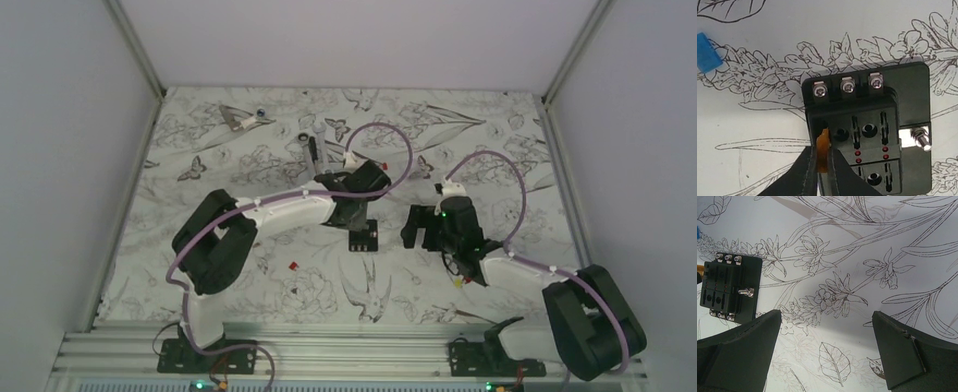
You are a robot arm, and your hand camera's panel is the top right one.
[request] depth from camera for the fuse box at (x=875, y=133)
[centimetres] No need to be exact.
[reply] Approx. 16 cm.
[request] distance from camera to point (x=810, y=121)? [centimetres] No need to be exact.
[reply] Approx. 15 cm.
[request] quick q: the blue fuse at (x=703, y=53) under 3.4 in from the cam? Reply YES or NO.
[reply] NO.
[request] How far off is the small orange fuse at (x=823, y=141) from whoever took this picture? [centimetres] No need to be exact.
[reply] Approx. 15 cm.
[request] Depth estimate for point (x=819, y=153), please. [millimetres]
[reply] Approx. 141 mm.
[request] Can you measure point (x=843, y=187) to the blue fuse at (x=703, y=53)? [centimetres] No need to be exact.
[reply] Approx. 11 cm.
